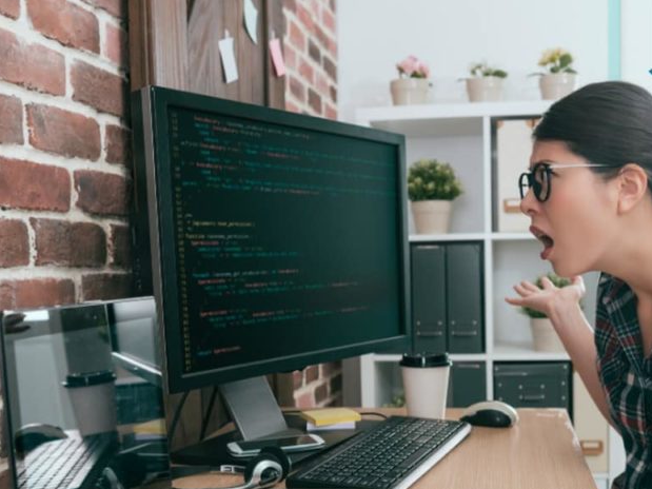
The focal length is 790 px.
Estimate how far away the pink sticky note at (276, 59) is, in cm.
198.5
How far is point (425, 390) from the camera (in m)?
1.50
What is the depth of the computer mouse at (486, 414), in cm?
145.6
